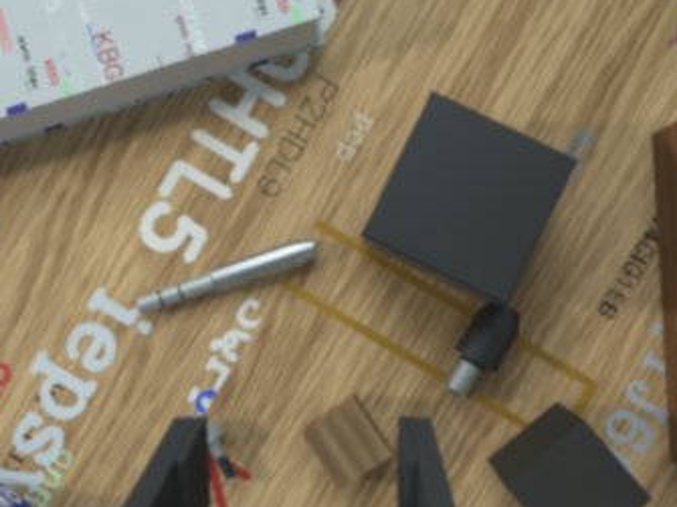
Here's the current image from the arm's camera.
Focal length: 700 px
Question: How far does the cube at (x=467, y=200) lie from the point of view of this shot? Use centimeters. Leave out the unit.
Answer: 20.9

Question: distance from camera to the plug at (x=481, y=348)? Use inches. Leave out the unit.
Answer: 9.4

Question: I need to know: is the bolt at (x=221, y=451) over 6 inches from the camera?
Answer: yes

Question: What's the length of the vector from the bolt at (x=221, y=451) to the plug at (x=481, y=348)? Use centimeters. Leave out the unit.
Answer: 10.0

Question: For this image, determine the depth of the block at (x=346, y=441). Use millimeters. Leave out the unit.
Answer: 239

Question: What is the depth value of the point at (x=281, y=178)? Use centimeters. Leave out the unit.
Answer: 26.1

